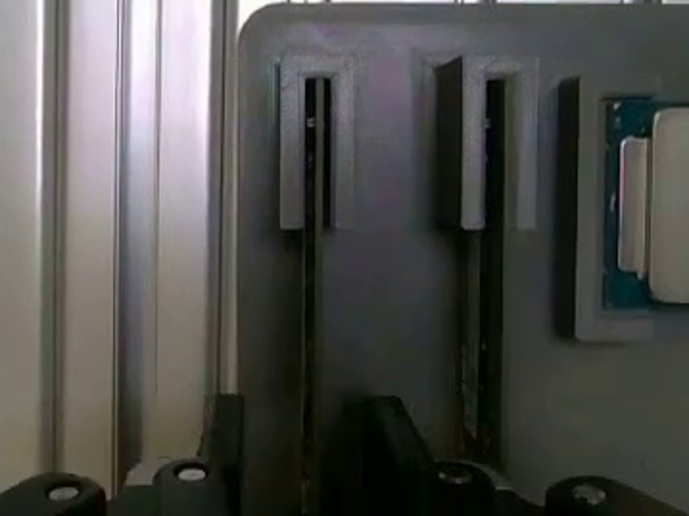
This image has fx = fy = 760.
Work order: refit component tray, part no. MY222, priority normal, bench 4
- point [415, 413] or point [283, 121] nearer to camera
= point [283, 121]
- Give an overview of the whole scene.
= A dark grey plate with rounded corners lies on a ridged silvery metal surface. Two thin boards stand edge-on in raised U-shaped holders, and a teal and silver chip sits in a grey frame at the right edge. Black gripper parts with round screws show along the bottom.
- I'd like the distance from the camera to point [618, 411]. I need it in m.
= 0.188
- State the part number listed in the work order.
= The part number is MY222.
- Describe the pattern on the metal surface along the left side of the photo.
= Vertical ridges and grooves
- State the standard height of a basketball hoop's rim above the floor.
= 10 feet (about 3.05 m)
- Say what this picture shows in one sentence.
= A close view from above of a grey fixture holding two thin upright boards and a silver-topped chip, with black gripper fingers at the bottom.
